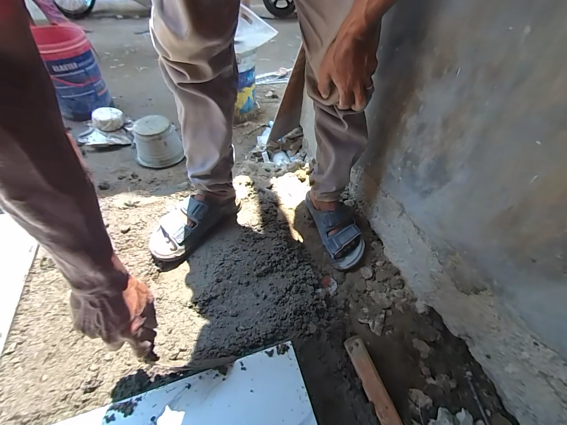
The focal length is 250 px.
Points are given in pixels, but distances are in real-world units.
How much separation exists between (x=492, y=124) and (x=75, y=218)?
551 mm

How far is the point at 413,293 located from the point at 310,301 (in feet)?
0.87

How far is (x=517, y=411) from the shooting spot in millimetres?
430

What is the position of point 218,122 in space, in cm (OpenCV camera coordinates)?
(-13.2, -18.2, 51.2)

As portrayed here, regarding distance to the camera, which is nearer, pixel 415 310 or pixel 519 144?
pixel 519 144

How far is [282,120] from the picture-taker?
3.779 ft

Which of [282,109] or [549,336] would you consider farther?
[282,109]

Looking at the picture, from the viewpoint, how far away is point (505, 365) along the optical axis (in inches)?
17.04

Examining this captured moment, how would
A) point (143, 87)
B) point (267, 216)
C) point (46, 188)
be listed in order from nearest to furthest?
point (46, 188)
point (267, 216)
point (143, 87)

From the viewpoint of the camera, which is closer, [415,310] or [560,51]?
[560,51]

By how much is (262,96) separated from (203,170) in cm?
133.2

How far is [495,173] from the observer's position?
38.8 centimetres

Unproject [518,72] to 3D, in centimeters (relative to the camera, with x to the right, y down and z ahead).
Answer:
(31.1, -18.6, 33.4)

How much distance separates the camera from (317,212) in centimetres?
73.6

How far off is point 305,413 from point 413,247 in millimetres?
410

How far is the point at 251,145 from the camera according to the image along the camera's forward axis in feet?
4.50

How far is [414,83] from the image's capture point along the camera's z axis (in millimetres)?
495

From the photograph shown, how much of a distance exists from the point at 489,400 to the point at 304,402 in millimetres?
366

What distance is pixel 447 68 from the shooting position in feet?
1.40

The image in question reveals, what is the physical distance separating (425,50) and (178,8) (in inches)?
16.59

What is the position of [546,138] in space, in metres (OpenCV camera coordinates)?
(0.337, -0.095, 0.324)

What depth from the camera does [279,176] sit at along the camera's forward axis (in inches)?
37.34

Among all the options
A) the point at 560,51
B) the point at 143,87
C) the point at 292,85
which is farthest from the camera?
the point at 143,87
